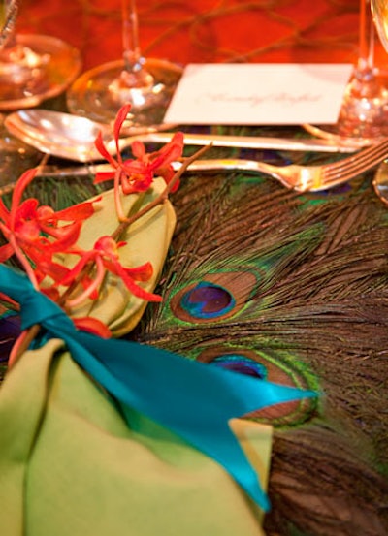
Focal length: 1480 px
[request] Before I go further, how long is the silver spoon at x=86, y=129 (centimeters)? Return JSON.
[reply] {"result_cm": 17.1}
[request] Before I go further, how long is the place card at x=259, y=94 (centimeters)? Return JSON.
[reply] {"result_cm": 8.9}
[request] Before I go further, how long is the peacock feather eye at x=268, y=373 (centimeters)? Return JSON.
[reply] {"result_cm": 5.1}
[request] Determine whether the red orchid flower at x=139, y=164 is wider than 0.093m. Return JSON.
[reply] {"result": false}
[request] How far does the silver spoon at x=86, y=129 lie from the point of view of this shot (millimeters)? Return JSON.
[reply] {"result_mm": 727}
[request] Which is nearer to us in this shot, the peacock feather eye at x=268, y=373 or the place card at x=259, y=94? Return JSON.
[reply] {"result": "peacock feather eye"}
